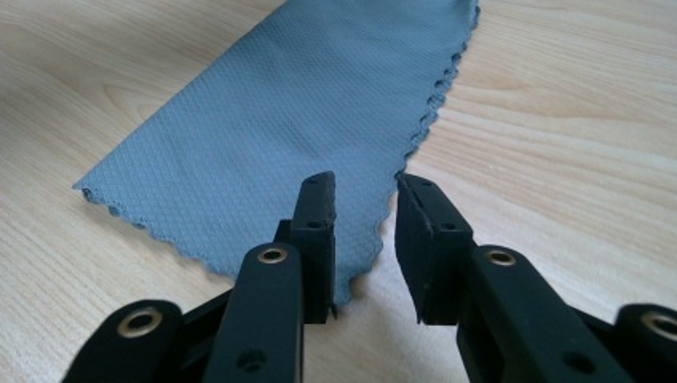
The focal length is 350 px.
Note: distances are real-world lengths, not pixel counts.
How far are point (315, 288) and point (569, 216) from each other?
124 mm

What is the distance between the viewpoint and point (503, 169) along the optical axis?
16.0cm

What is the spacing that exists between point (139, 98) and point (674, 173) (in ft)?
0.886

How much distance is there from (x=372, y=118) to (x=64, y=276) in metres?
0.148

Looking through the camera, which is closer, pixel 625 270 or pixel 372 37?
pixel 625 270

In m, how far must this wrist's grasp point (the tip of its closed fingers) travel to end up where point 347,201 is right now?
0.036

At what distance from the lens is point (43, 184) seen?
0.520 ft

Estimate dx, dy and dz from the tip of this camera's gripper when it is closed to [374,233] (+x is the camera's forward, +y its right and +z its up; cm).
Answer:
(2.2, 0.5, -1.0)

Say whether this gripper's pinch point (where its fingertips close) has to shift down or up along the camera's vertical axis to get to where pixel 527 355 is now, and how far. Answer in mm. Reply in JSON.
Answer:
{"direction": "down", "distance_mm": 16}

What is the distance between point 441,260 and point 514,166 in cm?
10.9

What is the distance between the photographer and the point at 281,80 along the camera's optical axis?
195mm

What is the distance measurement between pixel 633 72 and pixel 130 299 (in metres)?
0.281

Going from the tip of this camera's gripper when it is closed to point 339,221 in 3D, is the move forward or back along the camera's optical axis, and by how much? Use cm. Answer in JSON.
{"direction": "forward", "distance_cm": 2.7}

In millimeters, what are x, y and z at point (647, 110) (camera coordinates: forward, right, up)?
(182, 163, 42)

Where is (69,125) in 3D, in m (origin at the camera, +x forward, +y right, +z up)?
(0.180, -0.140, 0.035)

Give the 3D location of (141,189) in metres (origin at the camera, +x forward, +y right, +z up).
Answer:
(0.154, -0.088, 0.001)

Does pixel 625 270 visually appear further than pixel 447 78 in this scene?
No

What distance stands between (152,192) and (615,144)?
0.722ft

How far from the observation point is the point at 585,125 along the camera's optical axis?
17.6cm

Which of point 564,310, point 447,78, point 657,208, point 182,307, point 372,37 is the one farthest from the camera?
point 372,37

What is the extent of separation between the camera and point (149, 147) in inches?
6.58

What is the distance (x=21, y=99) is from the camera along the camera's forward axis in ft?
0.629

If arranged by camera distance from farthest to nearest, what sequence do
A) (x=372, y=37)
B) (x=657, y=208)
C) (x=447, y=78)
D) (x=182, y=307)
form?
(x=372, y=37)
(x=447, y=78)
(x=657, y=208)
(x=182, y=307)

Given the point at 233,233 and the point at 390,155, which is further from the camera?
the point at 390,155

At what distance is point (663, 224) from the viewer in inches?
5.63

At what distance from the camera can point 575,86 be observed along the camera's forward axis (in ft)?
0.634

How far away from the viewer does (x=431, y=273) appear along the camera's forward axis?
76 millimetres
